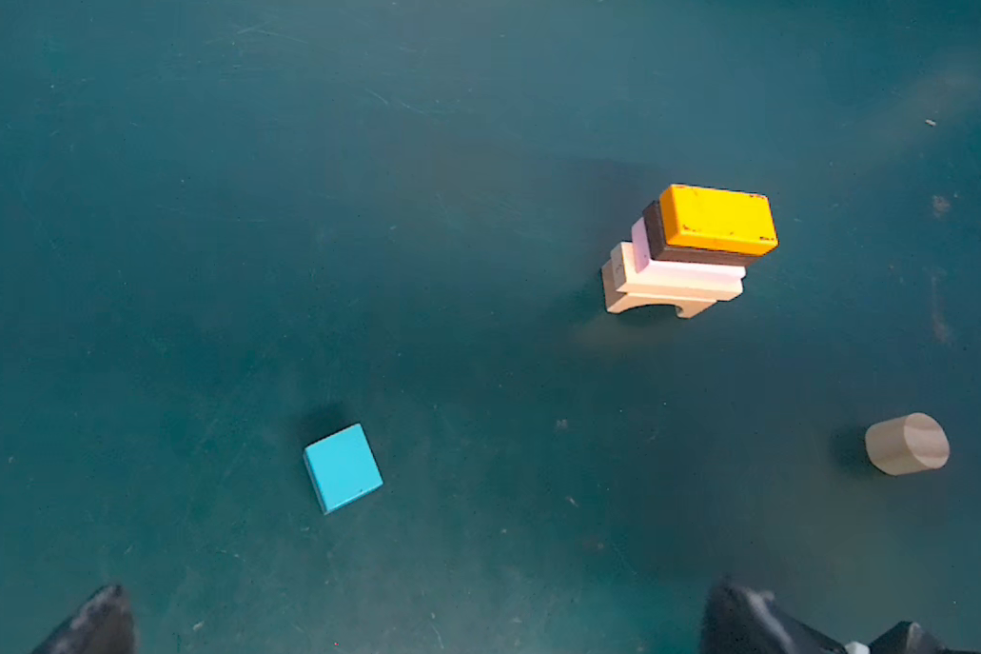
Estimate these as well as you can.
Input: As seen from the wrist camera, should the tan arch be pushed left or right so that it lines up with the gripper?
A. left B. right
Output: A.
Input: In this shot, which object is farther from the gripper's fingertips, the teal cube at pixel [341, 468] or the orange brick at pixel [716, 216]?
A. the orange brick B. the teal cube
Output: A.
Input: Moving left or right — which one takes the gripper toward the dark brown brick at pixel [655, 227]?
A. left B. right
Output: B.
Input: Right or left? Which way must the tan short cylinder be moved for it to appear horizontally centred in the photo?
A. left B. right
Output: A.
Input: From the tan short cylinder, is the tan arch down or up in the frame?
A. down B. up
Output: B.
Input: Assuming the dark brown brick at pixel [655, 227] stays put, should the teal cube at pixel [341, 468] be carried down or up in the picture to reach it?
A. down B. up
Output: B.
